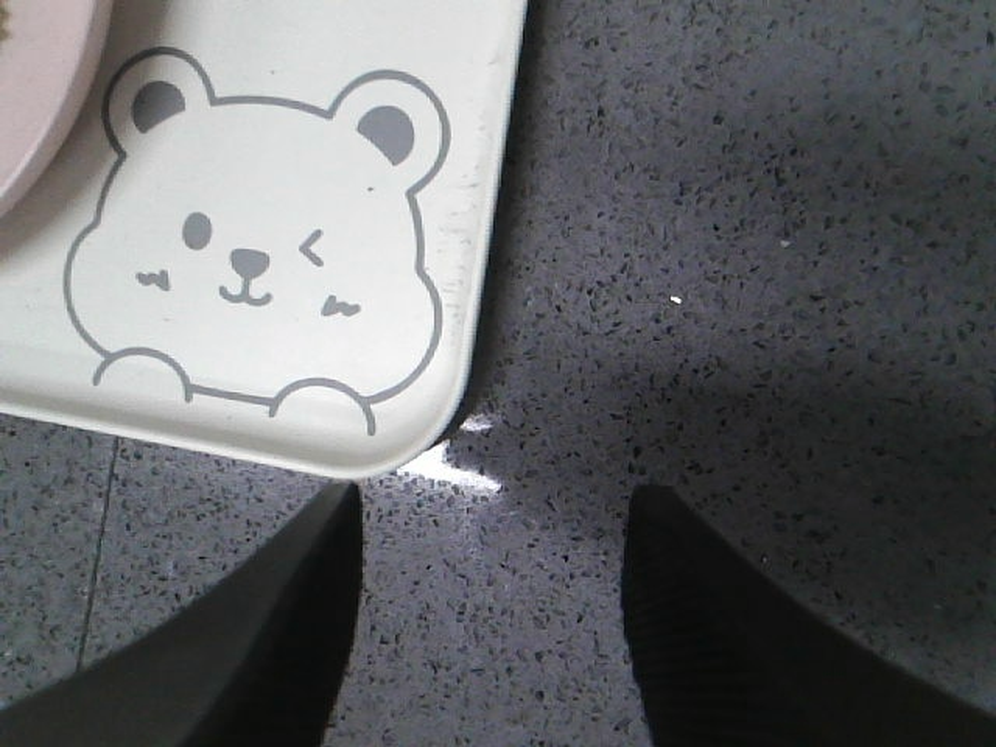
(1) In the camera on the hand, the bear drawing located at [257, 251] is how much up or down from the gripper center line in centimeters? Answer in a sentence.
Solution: Offset is 1.9 centimeters up.
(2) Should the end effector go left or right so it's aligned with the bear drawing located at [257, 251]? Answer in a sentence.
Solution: I'd say left.
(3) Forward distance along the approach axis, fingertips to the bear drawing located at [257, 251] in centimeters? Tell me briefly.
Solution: Around 11.1 centimeters to go.
